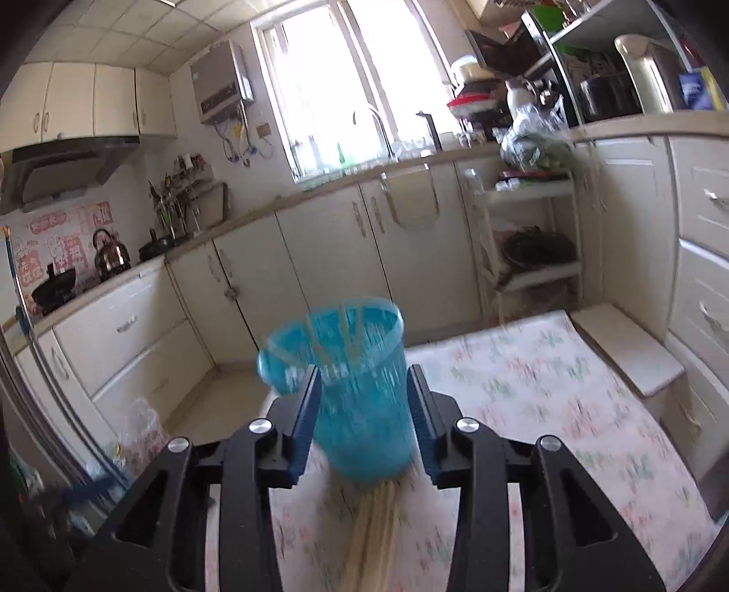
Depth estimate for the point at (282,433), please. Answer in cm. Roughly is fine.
Approx. 8 centimetres.
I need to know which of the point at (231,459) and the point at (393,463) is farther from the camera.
The point at (393,463).
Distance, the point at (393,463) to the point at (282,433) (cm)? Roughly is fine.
Approx. 22 centimetres.
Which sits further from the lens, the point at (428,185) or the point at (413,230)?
The point at (413,230).
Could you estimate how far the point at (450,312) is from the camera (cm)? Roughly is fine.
Approx. 115 centimetres.
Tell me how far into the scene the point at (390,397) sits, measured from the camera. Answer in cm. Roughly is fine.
Approx. 22 centimetres.
